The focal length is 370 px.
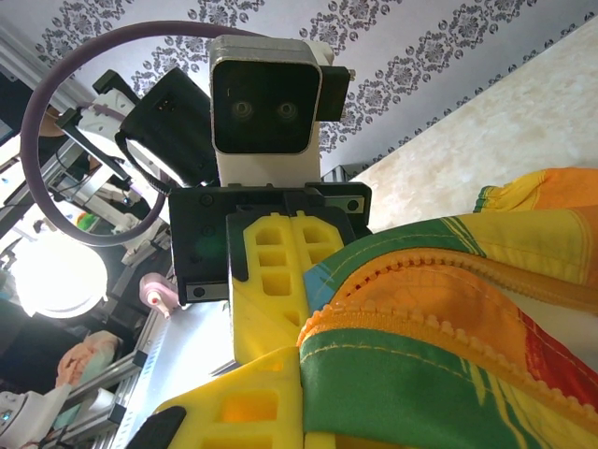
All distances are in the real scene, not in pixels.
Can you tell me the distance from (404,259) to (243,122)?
88mm

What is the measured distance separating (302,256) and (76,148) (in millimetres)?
819

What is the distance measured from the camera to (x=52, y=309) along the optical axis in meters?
0.626

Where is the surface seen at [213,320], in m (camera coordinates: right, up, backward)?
(-0.155, -0.166, -0.663)

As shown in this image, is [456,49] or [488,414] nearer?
[488,414]

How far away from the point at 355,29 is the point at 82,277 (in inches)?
25.02

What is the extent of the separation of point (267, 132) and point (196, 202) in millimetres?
45

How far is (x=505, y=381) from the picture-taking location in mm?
66

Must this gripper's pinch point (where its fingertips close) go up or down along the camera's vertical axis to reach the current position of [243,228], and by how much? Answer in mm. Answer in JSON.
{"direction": "up", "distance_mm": 35}

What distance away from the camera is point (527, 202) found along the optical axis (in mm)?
366

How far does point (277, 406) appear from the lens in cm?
6.5

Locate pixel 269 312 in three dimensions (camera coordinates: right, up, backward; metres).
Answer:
(-0.010, -0.027, -0.119)

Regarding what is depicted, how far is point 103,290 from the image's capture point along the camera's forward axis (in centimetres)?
68.3

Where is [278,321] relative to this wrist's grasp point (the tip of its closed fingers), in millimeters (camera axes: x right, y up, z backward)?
(-7, 6, -24)

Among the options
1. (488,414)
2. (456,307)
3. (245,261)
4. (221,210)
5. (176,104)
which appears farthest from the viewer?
(176,104)

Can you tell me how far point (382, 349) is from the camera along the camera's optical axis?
6.6cm

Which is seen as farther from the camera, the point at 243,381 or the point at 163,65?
the point at 163,65

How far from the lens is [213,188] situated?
0.170m

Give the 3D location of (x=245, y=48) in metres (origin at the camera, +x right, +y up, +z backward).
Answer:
(-0.020, 0.067, -0.136)

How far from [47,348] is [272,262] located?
171.9 cm

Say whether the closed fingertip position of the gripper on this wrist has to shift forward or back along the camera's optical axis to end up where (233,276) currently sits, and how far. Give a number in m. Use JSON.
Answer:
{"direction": "forward", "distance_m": 0.035}

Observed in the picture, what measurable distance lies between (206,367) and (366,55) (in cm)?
57.0

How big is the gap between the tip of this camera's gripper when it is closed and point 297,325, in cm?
2.7

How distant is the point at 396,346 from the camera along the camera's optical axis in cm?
6.6

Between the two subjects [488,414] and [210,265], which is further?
[210,265]

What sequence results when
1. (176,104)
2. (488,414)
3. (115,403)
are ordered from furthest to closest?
(115,403), (176,104), (488,414)

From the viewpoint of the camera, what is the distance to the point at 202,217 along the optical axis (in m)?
0.169
